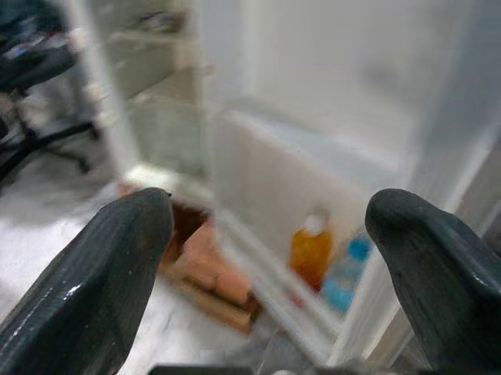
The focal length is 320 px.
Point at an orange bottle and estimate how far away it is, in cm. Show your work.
Position in the image: (311, 251)
Endpoints: (292, 243), (331, 255)
Apparent span = √((331 − 292)² + (255 − 243)²) = 41 px
Physical span ≈ 6.6 cm
Depth = focal length × physical span ÷ apparent span = 320 × 6.6 ÷ 41 = 51.5 cm
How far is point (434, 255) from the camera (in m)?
0.07
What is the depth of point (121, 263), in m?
0.07
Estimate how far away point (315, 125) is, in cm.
43.5
